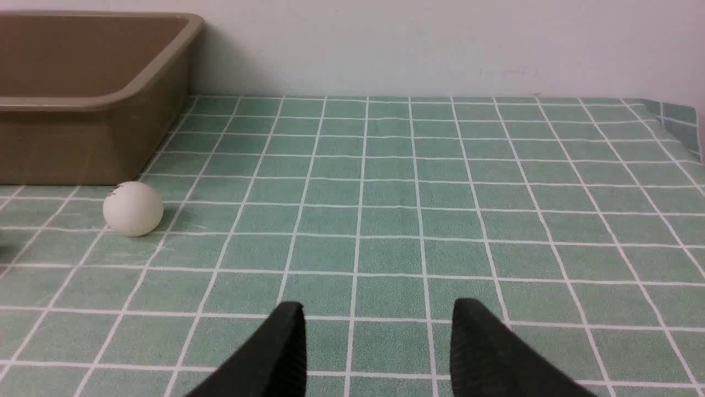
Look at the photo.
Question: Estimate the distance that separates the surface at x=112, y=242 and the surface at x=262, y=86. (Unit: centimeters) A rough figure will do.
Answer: I get 28cm.

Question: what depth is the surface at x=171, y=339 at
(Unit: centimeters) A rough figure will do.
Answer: Close to 30cm.

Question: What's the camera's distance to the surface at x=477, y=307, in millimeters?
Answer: The surface at x=477, y=307 sits about 109mm away.

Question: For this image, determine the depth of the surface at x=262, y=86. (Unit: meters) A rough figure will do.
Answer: 0.58m or so.

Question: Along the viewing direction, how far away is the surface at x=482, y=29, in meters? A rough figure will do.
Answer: Roughly 0.53m.

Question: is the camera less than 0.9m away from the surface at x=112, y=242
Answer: Yes

